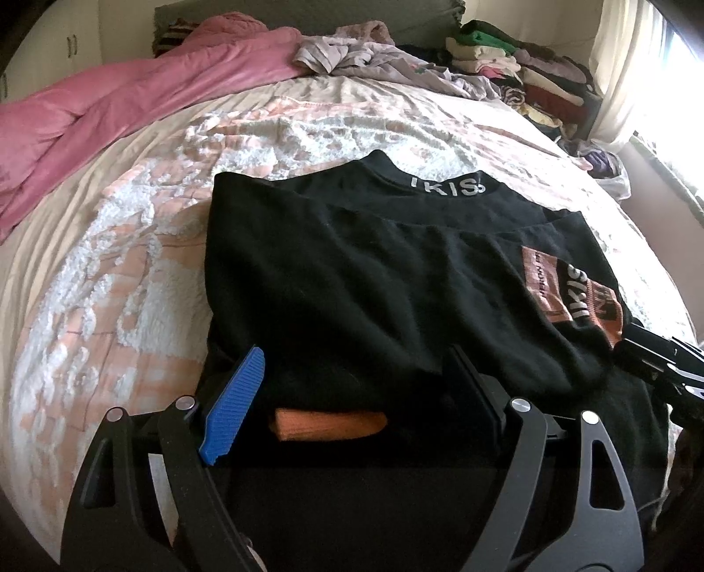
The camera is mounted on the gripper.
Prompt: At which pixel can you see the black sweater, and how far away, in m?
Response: (352, 273), 0.147 m

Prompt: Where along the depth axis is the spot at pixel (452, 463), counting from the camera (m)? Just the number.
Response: 0.099

